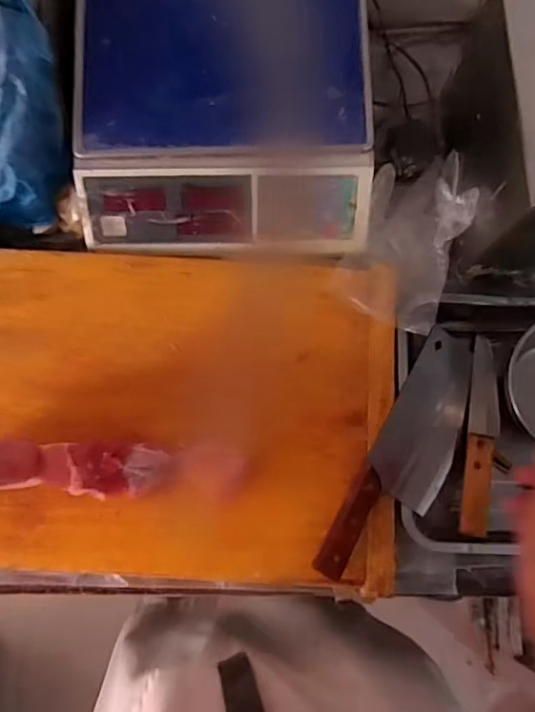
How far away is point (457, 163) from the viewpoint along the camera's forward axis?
66.3 centimetres

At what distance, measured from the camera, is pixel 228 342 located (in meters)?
0.633

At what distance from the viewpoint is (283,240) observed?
0.655 metres

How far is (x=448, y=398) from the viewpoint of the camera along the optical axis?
647 mm

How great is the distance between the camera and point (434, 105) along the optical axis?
725 mm

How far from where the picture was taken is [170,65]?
61.7cm

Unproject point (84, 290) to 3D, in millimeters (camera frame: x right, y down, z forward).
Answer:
(-212, -76, 639)

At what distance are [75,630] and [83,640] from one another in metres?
0.028

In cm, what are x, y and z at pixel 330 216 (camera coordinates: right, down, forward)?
(7.2, -15.8, 63.5)

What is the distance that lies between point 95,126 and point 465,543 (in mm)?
606

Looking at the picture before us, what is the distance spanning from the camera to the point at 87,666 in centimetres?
124.7

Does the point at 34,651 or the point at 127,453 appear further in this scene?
the point at 34,651

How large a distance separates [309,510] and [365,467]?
0.079 meters

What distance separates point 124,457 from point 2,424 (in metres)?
0.154

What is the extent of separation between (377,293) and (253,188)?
0.607 ft

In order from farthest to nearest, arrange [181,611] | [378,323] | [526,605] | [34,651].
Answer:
[34,651] → [181,611] → [378,323] → [526,605]

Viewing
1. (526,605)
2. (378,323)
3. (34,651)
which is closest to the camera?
(526,605)

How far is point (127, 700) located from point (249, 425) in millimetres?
322

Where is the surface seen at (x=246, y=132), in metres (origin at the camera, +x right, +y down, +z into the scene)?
(-0.023, -0.245, 0.611)

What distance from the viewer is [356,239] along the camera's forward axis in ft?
2.149

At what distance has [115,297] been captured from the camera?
0.638 metres

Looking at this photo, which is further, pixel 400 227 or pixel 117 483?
pixel 400 227
